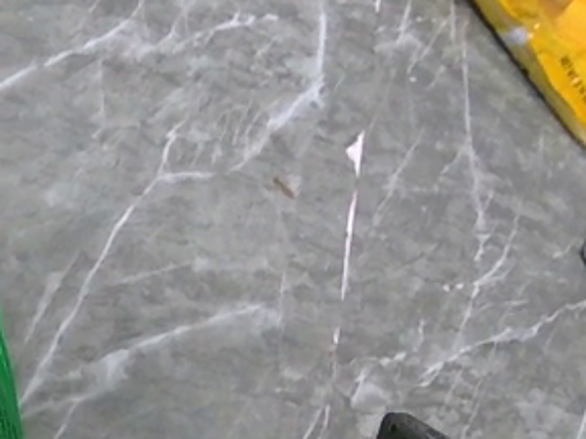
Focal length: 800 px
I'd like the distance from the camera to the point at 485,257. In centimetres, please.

48.4 cm

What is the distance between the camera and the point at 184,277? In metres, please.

0.366 m

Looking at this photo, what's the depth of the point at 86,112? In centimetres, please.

36.5 cm

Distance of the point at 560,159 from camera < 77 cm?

yep

